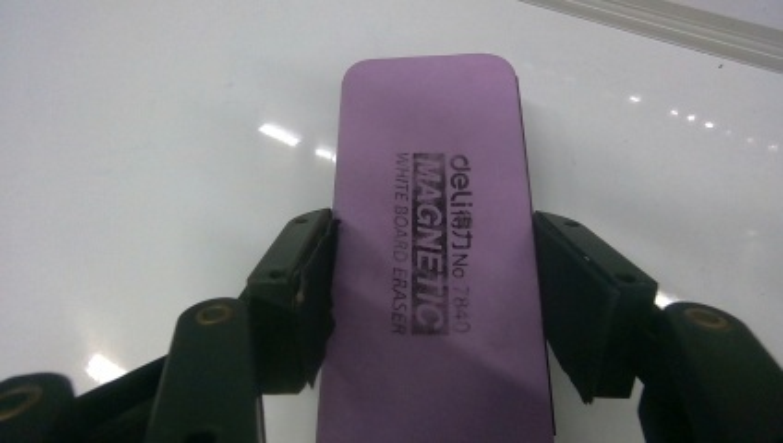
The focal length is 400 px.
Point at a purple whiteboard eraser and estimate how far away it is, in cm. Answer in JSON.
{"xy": [436, 375], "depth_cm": 7.9}
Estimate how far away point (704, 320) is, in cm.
6.2
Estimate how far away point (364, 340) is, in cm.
8.2
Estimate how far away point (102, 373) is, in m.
0.12
